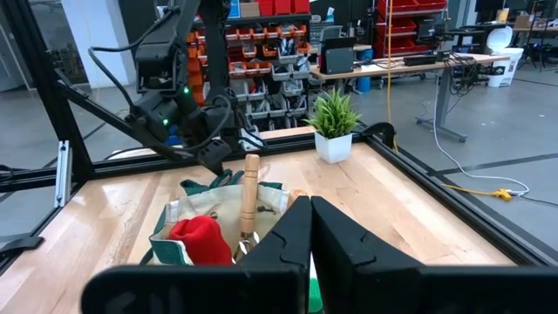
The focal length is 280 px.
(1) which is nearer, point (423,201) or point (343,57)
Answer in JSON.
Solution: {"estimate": "point (423,201)"}
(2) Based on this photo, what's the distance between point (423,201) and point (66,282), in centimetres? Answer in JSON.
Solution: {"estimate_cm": 59}
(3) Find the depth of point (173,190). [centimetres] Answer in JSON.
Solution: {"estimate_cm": 62}
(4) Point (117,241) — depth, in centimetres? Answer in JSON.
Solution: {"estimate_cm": 47}
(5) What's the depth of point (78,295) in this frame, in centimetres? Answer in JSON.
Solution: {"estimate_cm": 38}
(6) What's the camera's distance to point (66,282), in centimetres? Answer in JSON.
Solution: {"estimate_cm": 40}
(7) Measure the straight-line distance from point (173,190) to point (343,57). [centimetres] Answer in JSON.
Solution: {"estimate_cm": 201}
